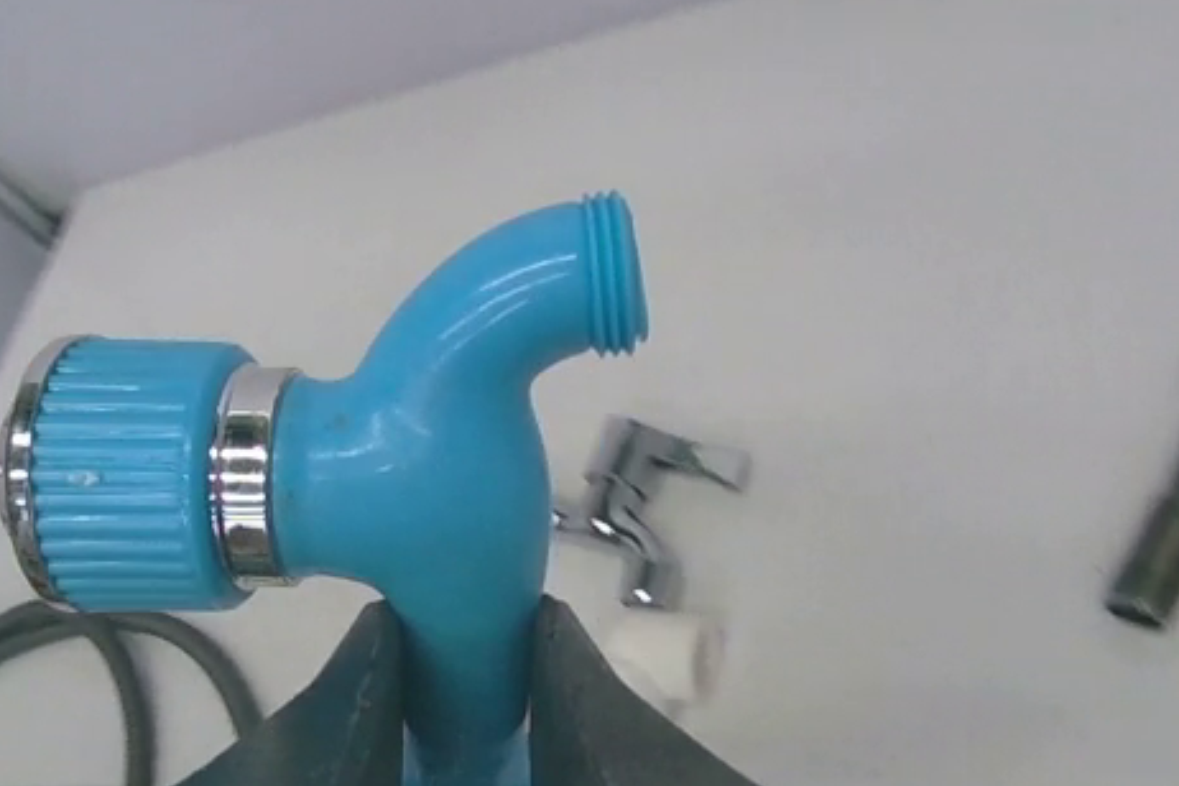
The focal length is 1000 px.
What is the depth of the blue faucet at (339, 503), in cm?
12.6
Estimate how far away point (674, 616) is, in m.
0.388
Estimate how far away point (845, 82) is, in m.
0.504
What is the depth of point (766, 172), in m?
0.503
